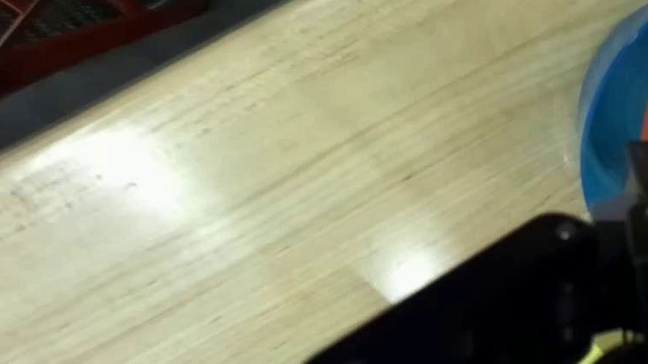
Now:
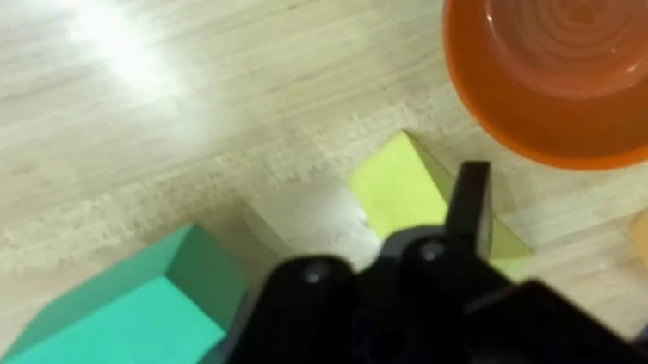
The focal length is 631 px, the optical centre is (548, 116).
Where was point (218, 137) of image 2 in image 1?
[343, 325]
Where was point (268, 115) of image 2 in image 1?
[393, 291]
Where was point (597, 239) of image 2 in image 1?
out of view
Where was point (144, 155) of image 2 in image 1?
[269, 360]
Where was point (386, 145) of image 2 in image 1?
hidden
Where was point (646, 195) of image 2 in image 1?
out of view
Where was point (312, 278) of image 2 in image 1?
on the gripper
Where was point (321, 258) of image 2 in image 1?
on the gripper
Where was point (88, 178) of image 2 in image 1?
out of view
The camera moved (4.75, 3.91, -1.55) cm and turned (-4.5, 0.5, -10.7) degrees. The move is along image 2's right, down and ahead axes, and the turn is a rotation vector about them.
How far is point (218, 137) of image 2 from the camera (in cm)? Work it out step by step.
Match in image 1: (343, 325)
Lens distortion: small
With the camera's turn undone = (343, 325) rotated by (4.5, -0.5, 10.7) degrees = (311, 231)
Disparity in y = 231 - 137 = 94 px
Pixels from centre = 231 - 116 = 115 px
Depth = (focal length * move down - pixels from centre * move ahead) / disparity = (631 * 3.91 - 115 * (-1.55)) / 94 = (2467.21 - (-178.25)) / 94 = 2645.46 / 94 = 28.1 cm
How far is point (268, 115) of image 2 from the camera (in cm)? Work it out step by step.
Match in image 1: (393, 291)
Lens distortion: small
With the camera's turn undone = (393, 291) rotated by (4.5, -0.5, 10.7) degrees = (365, 208)
Disparity in x = 365 - 268 = 97 px
Pixels from centre = 365 - 548 = -183 px
Depth = (focal length * move right - pixels from centre * move ahead) / disparity = (631 * 4.75 - (-183) * (-1.55)) / 97 = (2997.25 - 283.65) / 97 = 2713.6 / 97 = 28.0 cm
